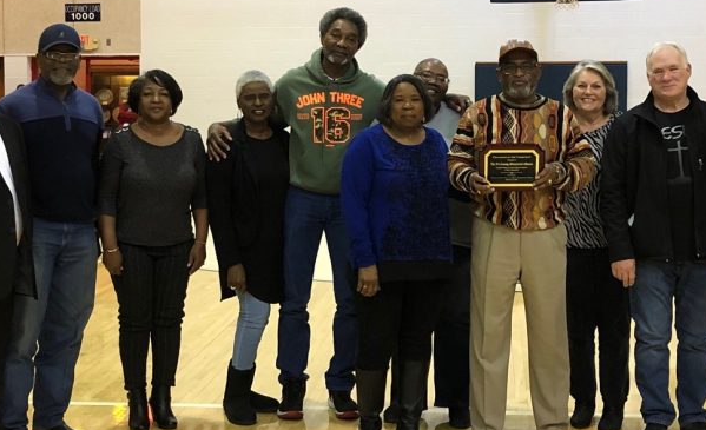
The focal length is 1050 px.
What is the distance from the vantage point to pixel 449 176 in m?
4.03

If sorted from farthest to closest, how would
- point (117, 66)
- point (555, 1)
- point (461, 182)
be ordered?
1. point (117, 66)
2. point (555, 1)
3. point (461, 182)

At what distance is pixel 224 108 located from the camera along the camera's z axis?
1515 centimetres

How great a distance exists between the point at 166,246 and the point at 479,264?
51.5 inches

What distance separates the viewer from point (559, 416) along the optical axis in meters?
4.10

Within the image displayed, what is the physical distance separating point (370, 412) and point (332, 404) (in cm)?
63

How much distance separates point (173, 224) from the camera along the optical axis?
442cm

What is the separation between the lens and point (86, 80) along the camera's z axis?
16.0 m

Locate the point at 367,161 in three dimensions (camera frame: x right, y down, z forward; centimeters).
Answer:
(6, -20, 401)

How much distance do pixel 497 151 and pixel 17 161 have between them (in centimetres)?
175

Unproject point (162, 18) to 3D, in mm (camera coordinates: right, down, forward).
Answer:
(-2693, -2790, 15249)

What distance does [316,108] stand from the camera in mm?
4574

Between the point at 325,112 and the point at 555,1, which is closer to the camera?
the point at 325,112

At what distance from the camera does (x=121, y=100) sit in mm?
15480

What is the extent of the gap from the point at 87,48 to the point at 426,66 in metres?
11.7

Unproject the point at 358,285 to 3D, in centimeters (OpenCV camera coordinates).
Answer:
(2, 27, 403)

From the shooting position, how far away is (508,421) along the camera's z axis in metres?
4.63

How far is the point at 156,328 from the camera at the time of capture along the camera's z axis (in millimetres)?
4484

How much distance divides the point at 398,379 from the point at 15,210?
159cm

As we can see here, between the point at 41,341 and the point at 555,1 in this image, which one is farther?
the point at 555,1

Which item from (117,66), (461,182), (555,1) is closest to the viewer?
(461,182)

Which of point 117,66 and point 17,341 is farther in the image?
point 117,66

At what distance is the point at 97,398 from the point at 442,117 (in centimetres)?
213
